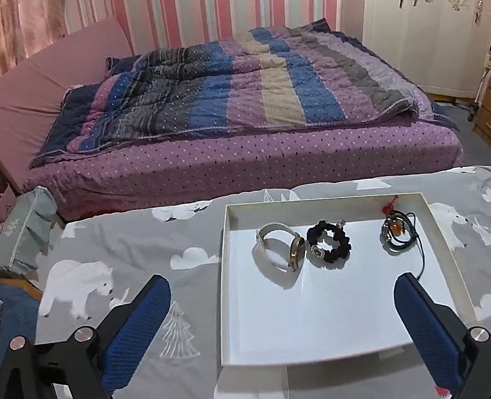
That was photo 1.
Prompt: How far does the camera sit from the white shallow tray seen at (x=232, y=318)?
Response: 12.9 in

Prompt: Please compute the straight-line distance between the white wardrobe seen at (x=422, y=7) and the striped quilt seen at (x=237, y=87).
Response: 75.1 in

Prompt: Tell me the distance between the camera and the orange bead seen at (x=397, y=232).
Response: 15.0 in

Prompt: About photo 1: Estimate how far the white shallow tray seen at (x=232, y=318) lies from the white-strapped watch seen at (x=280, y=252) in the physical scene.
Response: 4.7 in

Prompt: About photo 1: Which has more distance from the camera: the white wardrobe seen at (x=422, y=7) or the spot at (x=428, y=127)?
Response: the white wardrobe seen at (x=422, y=7)

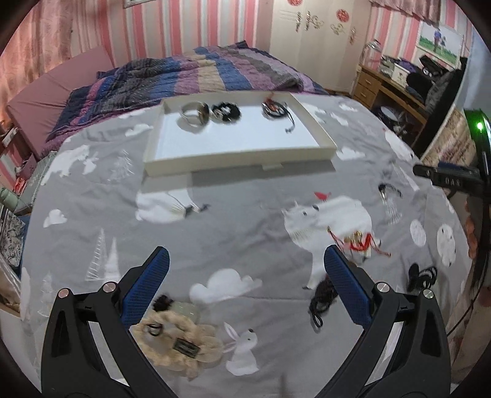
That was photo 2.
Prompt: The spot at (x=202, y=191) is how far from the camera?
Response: 10.5 in

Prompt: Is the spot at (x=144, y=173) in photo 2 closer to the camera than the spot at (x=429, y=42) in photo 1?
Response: yes

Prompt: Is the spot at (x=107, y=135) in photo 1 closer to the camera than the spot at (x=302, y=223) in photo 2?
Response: no

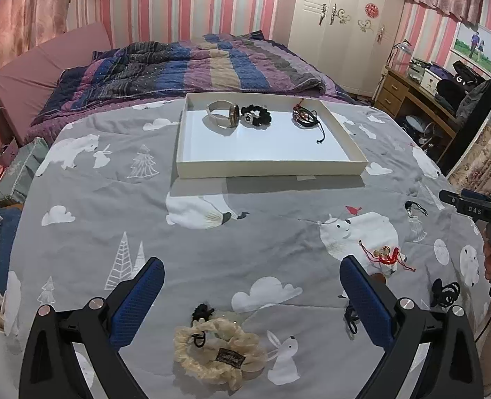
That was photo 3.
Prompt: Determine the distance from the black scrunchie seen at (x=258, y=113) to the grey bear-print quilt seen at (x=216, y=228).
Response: 12.0 in

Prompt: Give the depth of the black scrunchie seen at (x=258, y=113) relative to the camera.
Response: 18.0 in

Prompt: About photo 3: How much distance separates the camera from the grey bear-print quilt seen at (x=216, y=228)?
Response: 10.5 in

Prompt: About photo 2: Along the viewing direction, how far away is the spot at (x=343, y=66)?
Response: 83.2 in

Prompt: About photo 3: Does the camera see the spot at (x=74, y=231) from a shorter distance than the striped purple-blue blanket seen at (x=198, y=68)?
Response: yes

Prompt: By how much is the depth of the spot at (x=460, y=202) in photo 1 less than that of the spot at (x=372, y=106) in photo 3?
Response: 69.3 in

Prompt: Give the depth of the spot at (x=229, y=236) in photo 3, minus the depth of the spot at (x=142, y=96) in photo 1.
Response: -44.5 in

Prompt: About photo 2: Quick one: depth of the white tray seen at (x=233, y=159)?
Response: 11.1 in

